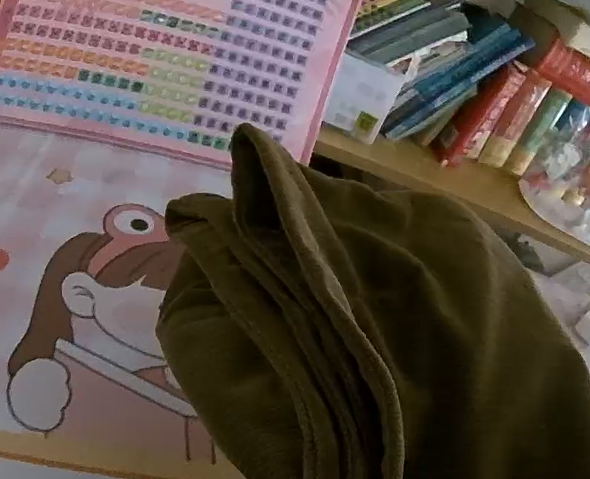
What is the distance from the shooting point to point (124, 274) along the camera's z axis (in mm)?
343

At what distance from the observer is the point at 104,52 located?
0.44m

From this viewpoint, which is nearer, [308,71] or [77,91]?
[77,91]

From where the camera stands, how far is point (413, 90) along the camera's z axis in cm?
58.8

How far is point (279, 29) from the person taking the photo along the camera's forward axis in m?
0.48

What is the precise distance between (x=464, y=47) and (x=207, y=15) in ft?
0.88

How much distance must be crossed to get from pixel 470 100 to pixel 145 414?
49.2 centimetres

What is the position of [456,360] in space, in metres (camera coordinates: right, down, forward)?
(0.039, 0.029, 0.128)

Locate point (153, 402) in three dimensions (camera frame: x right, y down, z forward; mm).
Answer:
(-76, 84, 276)

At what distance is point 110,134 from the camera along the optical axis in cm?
45.6

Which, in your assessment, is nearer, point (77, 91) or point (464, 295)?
point (464, 295)

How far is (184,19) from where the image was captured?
1.490 feet

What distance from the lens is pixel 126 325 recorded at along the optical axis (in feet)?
1.02

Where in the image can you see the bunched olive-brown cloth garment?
[365,305]

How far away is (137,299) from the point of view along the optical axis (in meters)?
0.33

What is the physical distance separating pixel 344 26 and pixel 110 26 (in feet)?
0.69

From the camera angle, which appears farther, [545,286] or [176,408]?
[545,286]

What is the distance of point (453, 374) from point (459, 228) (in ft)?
0.14
